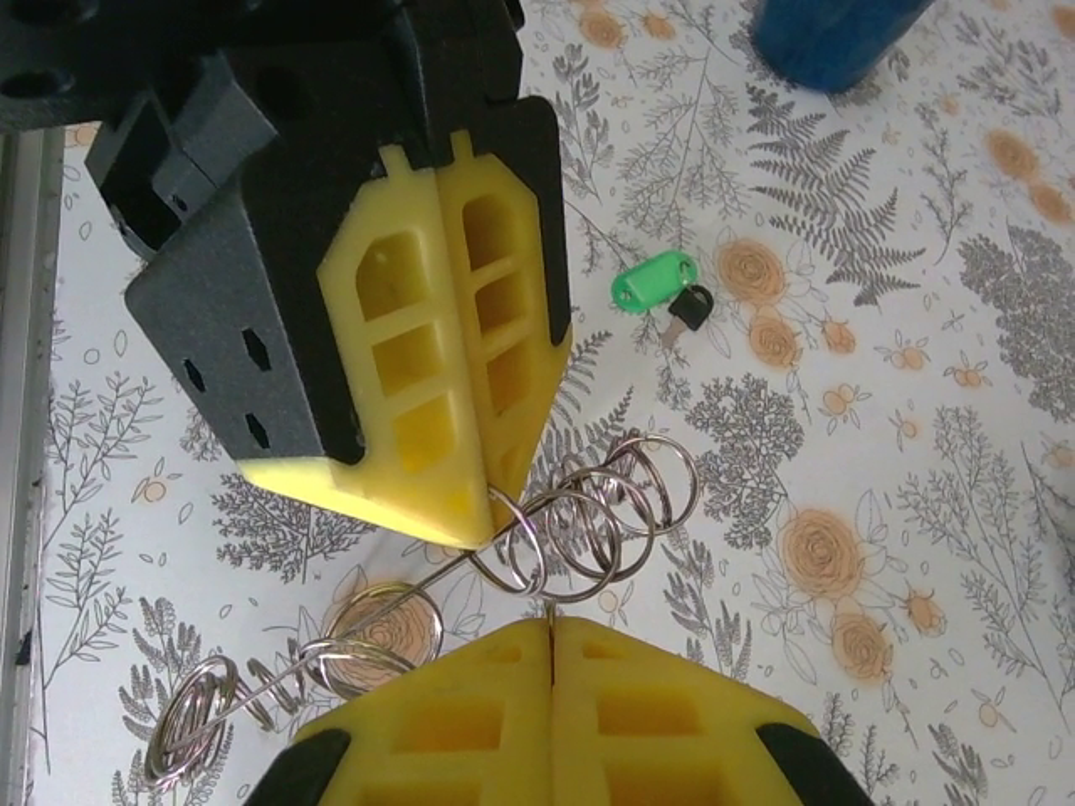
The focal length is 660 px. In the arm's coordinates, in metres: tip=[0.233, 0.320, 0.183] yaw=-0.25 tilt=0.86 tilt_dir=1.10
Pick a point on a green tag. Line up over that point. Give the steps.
Green tag: pixel (655, 281)
Going straight down, the gripper lands at: (440, 670)
Error right in the image ≈ 0.097 m
Error up in the image ≈ 0.175 m
Image right, in the arm's axes = (cos(yaw), sin(yaw)) = (cos(-0.25), sin(-0.25)) = (0.969, -0.247)
Image up, in the arm's axes = (-sin(yaw), cos(yaw)) = (0.247, 0.969)
Move = error right · image right + error up · image up = 0.097 · (0.969, -0.247) + 0.175 · (0.247, 0.969) = (0.137, 0.146) m
New position = tip + move = (0.233, 0.320) + (0.137, 0.146) = (0.370, 0.466) m
Distance to move = √(0.137² + 0.146²) = 0.200 m
Already lined up (within 0.02 m)? 0.200 ≥ 0.02, so no
